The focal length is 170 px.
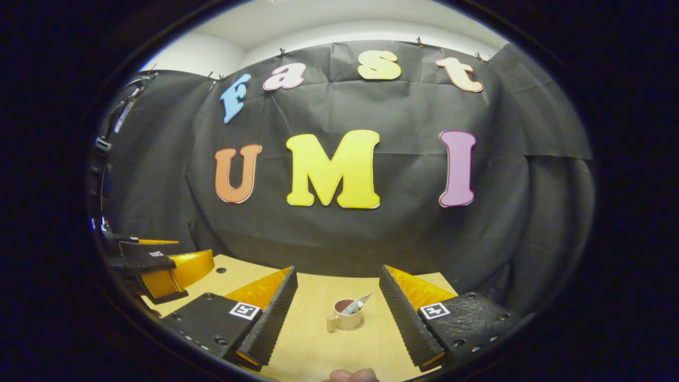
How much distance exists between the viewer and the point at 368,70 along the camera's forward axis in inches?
21.66

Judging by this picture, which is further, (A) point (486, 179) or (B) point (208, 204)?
(B) point (208, 204)

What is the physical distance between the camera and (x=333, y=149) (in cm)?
61.2

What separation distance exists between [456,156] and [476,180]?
0.462ft

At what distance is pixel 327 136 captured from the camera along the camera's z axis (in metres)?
0.61

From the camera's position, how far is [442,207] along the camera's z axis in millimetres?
556

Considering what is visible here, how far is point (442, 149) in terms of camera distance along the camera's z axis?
535 mm

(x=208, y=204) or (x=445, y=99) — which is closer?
(x=445, y=99)

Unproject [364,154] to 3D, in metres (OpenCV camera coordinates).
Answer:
(0.087, -0.169, 0.593)

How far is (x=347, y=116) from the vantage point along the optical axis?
58.9 centimetres

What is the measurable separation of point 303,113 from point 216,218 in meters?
0.72

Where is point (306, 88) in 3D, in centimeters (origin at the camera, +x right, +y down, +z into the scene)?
(-14.8, -53.6, 60.3)

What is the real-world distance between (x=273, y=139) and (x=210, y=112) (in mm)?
581

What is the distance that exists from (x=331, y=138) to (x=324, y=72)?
0.39 m

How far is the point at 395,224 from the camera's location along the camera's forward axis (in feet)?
1.94

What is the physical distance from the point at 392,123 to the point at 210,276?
102.2 cm

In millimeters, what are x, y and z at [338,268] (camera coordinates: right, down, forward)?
(-10, 344, 648)

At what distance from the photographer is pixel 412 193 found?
57.2cm

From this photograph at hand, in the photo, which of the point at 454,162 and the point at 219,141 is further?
the point at 219,141

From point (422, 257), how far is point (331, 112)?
2.453ft

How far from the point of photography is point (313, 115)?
1.999ft
